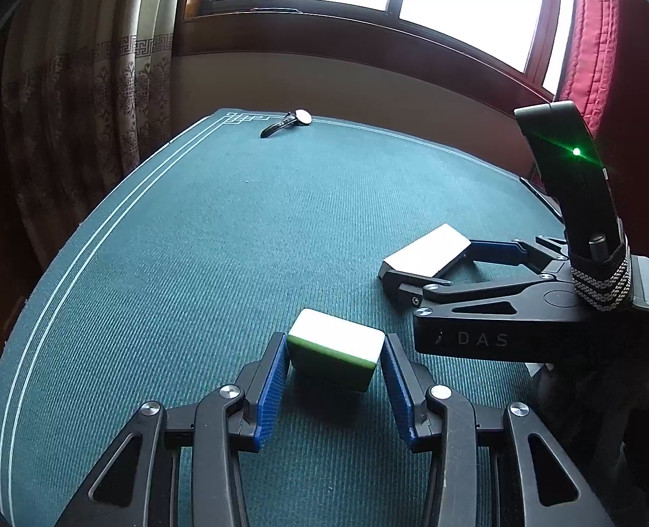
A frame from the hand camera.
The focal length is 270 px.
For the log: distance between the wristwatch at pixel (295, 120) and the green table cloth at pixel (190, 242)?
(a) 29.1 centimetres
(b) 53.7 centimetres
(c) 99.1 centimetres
a
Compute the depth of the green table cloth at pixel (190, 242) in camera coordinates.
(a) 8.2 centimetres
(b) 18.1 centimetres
b
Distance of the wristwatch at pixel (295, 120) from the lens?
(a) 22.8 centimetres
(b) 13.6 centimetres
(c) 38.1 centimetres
c
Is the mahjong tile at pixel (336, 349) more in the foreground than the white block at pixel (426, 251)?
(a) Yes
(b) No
a
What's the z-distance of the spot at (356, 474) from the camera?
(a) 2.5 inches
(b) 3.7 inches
b
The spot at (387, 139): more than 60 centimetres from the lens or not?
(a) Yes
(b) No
b
